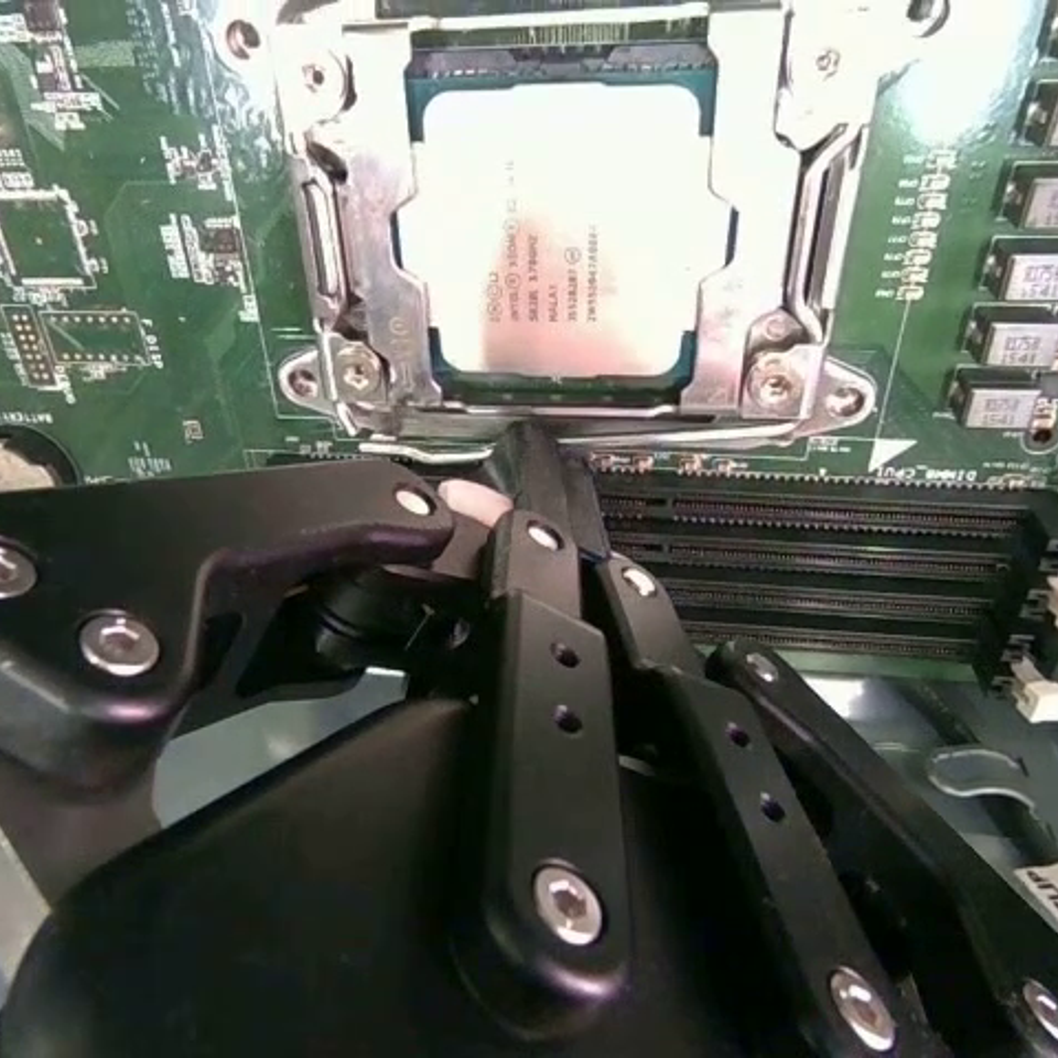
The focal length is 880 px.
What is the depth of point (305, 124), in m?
0.13
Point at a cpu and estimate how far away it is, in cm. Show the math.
Location: (556, 221)
Endpoints: (400, 231), (726, 231)
Size in the image = 726 − 400 = 326 px
True size ≈ 4.9 cm
Depth = focal length × true size / size in the image = 880 × 4.9 / 326 = 13.2 cm
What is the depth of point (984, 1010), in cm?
7.6
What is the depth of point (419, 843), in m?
0.07
